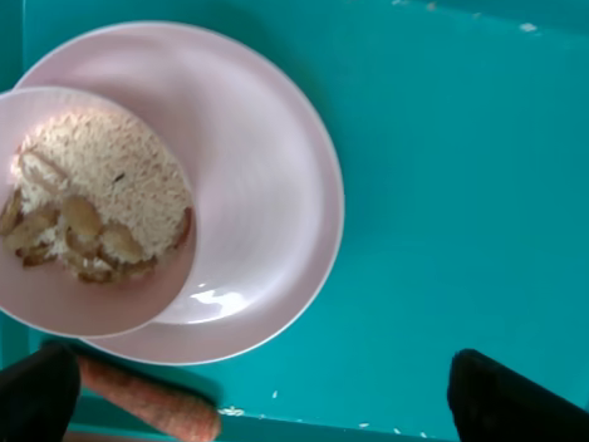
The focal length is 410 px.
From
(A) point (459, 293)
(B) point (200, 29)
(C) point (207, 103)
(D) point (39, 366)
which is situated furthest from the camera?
(A) point (459, 293)

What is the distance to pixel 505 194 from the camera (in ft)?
0.804

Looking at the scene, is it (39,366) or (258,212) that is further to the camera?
(258,212)

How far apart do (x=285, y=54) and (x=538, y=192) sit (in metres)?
0.166

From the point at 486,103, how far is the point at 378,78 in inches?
2.42

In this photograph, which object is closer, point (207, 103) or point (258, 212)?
point (207, 103)

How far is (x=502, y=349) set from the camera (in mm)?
281

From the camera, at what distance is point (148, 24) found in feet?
0.595

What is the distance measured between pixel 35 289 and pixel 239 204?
11.7cm

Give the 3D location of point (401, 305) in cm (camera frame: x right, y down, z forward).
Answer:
(6.7, 5.4, 26.4)

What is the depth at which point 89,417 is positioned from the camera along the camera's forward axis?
0.858 ft

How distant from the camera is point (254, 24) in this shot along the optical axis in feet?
0.669

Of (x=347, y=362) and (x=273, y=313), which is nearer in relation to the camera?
(x=273, y=313)

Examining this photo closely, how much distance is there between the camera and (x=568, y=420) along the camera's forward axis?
0.066 meters

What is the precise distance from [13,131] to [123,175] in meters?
0.056

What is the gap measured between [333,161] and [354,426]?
0.649 ft

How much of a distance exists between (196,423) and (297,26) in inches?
9.47

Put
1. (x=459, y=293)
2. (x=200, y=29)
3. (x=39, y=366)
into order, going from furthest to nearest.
1. (x=459, y=293)
2. (x=200, y=29)
3. (x=39, y=366)

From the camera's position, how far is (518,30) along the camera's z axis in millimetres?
217

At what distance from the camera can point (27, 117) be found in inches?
7.41

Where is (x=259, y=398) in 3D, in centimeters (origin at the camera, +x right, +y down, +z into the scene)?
(-2.5, 12.3, 28.0)

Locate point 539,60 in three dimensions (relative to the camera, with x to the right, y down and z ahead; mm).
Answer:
(128, -84, 223)

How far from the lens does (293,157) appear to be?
8.63 inches
